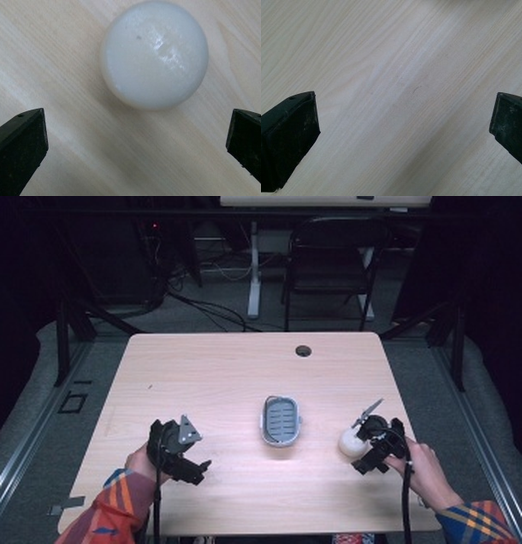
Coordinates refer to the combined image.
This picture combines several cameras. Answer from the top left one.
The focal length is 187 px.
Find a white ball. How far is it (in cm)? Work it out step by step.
Position in the image: (154, 53)
Edges: (99, 55), (208, 55)
Span in pixels = 208 - 99 = 109 px
Real span ≈ 6.3 cm
Depth = focal length * real span / span in pixels = 187 * 6.3 / 109 = 10.8 cm
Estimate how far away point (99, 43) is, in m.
0.135
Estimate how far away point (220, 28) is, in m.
0.144
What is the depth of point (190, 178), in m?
0.147
